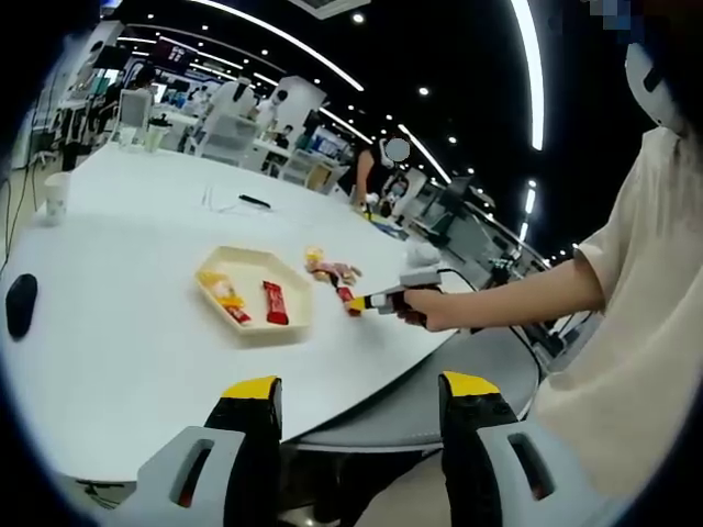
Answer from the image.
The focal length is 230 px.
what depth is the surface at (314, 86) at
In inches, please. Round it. About 174 in
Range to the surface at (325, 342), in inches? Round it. About 15 in
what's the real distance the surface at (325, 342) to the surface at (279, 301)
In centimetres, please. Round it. About 10 cm
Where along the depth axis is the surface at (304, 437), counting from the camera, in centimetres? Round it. About 22 cm
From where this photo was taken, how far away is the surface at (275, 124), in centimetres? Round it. About 353 cm
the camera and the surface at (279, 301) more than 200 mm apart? Yes
